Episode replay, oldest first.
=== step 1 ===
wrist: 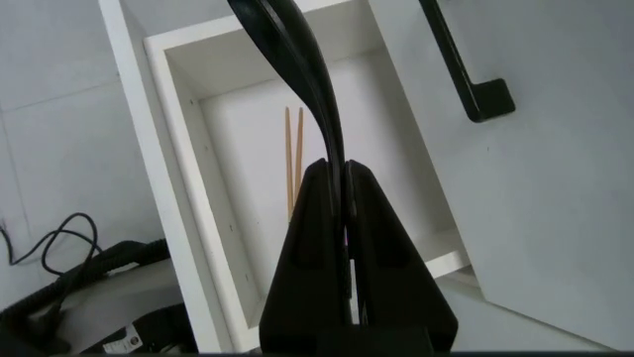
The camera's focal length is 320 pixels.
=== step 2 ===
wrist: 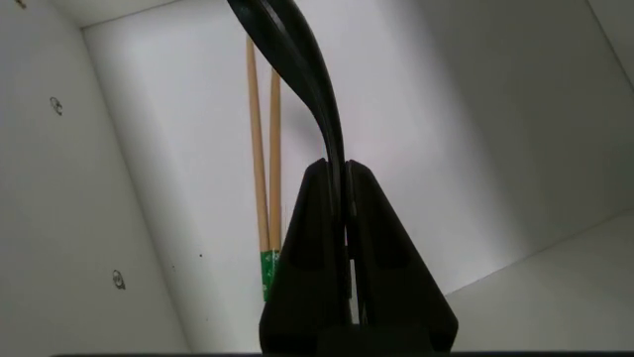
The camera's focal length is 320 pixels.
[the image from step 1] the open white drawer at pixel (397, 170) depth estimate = 17.7 inches
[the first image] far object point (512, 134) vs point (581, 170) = Point (512, 134)
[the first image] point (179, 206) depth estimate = 10.9 inches
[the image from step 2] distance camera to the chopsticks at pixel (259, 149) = 9.3 inches
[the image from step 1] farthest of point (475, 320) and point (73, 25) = Point (73, 25)
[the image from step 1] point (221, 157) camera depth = 17.8 inches
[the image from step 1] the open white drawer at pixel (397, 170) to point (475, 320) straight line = 8.3 inches
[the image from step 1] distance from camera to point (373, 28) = 16.6 inches
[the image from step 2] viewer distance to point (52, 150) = 6.3 inches
